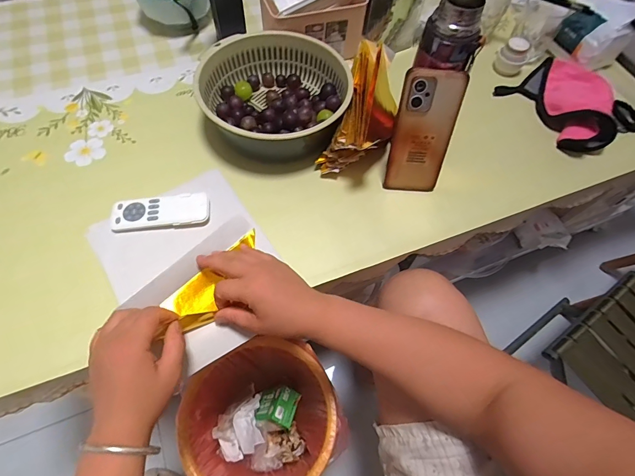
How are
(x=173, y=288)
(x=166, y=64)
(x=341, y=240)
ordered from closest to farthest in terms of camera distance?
(x=173, y=288) < (x=341, y=240) < (x=166, y=64)

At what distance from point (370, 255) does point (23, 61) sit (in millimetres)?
690

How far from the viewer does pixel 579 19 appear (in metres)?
0.619

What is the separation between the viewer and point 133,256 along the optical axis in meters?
0.449

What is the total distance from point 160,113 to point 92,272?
277 mm

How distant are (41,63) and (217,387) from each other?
2.124ft

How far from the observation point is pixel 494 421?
1.076 ft

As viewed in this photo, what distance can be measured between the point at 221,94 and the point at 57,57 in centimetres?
32.4

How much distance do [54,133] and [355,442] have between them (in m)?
0.833

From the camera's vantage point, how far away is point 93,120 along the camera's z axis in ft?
1.852

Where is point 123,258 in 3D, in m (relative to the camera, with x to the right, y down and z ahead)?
(-0.246, 0.025, 0.447)

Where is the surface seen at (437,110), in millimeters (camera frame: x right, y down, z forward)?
(152, -161, 445)

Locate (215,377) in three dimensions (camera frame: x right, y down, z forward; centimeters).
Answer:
(-17.9, 24.4, 61.9)

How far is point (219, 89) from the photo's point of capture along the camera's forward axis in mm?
569

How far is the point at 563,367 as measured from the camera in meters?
0.651

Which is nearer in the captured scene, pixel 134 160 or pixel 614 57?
pixel 134 160

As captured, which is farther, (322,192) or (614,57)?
(614,57)

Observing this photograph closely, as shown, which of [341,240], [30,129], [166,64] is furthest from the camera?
[166,64]

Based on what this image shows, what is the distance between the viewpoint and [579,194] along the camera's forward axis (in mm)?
573

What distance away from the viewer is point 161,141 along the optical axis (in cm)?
55.5

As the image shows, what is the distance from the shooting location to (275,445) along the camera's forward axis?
67.7 centimetres

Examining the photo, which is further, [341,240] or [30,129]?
[30,129]

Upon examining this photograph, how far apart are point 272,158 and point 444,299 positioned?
316 mm
